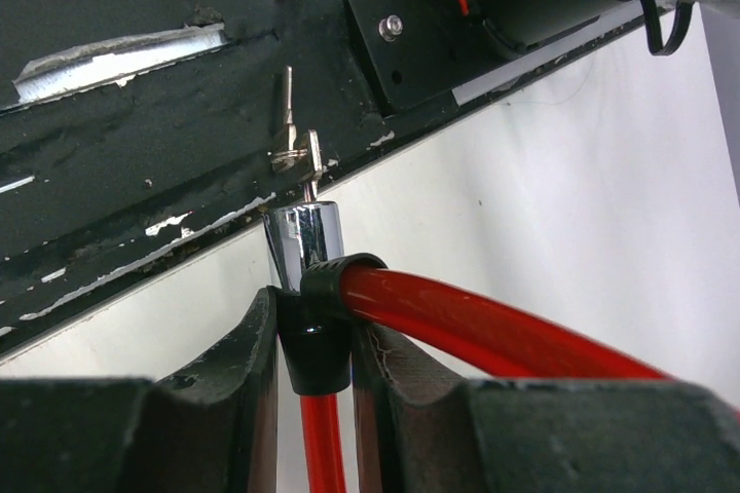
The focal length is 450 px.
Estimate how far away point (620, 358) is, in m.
0.061
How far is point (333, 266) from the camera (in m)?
0.110
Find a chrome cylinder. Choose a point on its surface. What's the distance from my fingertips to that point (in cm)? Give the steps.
Where the fingertips would meet: pixel (318, 298), depth ~ 15.0 cm
Chrome cylinder: pixel (302, 226), depth ~ 13.3 cm
Forward = object depth - fingertip depth = 13.3 - 15.0 = -1.7 cm
Right of the fingertips ~ -0.5 cm
Down from the fingertips ~ -2.3 cm
Straight-line distance = sqrt(forward**2 + right**2 + down**2) = sqrt((-1.7)**2 + (-0.5)**2 + (-2.3)**2) = 2.9 cm
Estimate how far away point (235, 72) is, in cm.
16.9
